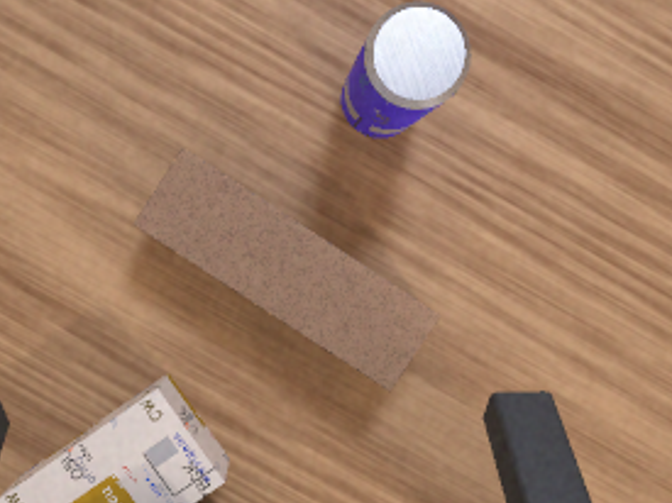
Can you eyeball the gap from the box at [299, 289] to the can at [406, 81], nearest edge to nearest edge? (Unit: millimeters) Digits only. 74
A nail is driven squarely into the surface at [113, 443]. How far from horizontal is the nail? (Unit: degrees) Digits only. 90
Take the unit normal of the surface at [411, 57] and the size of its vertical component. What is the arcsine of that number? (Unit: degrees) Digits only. 90
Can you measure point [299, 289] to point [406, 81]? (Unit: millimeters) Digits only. 140
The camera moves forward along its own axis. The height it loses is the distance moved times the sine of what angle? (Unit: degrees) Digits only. 85
